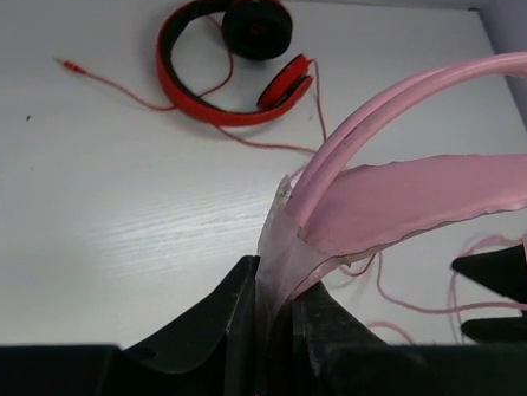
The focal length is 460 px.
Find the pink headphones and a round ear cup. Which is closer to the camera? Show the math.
Pink headphones: pixel (342, 215), depth: about 12.4 cm
Round ear cup: pixel (258, 26), depth: about 57.7 cm
Depths: 12.4 < 57.7
Answer: pink headphones
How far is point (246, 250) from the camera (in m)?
0.543
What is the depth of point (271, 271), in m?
0.116
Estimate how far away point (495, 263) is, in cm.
41.2
